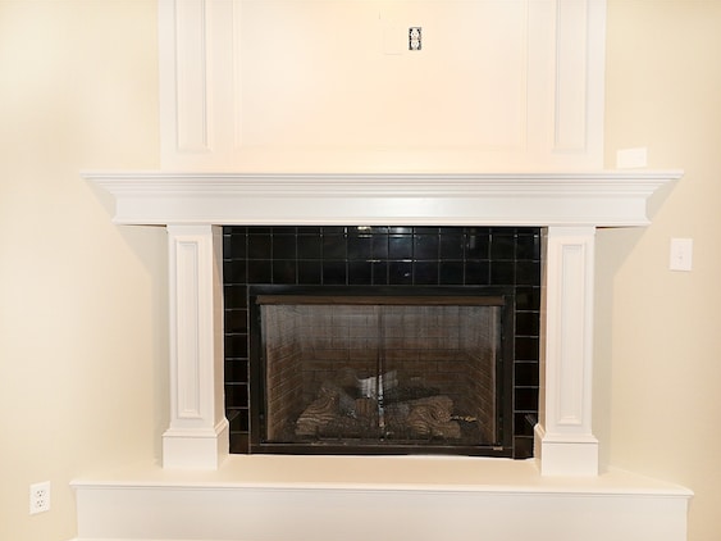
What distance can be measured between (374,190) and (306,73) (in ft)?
1.87

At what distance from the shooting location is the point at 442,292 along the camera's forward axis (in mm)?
2342

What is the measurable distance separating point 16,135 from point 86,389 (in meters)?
1.03

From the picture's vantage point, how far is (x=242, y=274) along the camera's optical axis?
2.37 metres

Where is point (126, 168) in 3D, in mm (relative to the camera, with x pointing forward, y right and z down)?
(2150, -935, -407)

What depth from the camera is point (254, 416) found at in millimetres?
2410

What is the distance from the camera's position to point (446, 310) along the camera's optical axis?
7.79 ft

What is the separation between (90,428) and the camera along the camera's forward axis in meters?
2.19

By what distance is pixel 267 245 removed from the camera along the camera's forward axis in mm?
2364

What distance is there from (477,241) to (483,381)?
0.62 m

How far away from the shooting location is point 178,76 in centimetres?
215

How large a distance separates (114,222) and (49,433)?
2.91ft

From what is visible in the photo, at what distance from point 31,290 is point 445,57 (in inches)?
73.9

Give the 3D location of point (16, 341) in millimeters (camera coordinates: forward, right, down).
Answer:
(2112, -1349, 278)

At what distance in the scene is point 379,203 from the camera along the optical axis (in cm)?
206

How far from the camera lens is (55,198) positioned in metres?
2.12

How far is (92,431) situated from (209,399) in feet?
1.60

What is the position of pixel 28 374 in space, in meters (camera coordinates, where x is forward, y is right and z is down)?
(2.13, -1.31, 0.41)
